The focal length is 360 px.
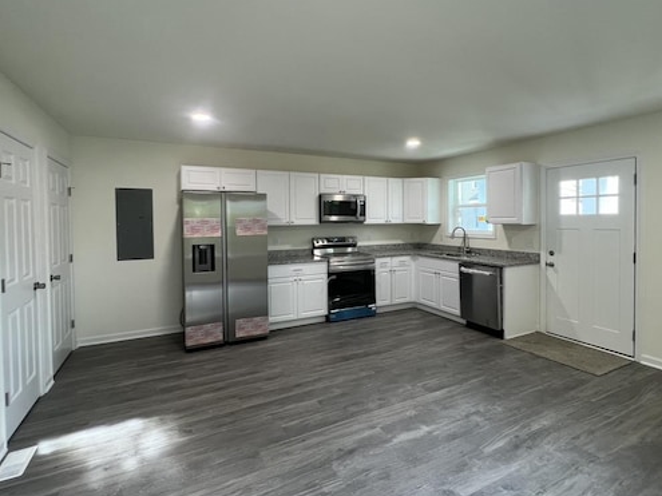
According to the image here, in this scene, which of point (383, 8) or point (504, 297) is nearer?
point (383, 8)

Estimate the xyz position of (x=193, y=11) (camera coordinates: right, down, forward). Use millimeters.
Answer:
(-696, -1216, 1844)

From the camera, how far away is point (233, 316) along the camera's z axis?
467 centimetres

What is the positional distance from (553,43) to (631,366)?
11.2 feet

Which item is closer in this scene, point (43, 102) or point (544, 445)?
point (544, 445)

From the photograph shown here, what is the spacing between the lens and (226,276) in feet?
15.3

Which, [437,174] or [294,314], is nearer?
[294,314]

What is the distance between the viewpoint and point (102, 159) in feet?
15.4

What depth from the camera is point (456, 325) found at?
5.19m

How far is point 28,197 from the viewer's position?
3177 millimetres

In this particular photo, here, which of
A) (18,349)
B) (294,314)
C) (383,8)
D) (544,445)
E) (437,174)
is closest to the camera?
(383,8)

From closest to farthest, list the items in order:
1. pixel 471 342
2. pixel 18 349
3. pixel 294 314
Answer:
1. pixel 18 349
2. pixel 471 342
3. pixel 294 314

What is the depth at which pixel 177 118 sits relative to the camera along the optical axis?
377 centimetres

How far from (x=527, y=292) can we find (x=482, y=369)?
1.62 meters

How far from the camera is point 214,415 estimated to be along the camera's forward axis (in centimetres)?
300

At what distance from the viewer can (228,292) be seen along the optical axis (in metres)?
4.66

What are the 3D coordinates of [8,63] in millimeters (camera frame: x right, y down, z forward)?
(-2159, -1251, 2522)

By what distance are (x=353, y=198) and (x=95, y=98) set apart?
3586 mm

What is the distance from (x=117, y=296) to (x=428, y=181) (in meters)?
5.02

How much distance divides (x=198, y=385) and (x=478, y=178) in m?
4.85

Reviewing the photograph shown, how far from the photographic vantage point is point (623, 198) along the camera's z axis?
371 cm

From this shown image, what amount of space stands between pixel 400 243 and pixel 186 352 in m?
4.03

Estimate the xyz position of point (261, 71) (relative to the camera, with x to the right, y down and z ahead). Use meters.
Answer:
(-0.49, -1.28, 2.58)
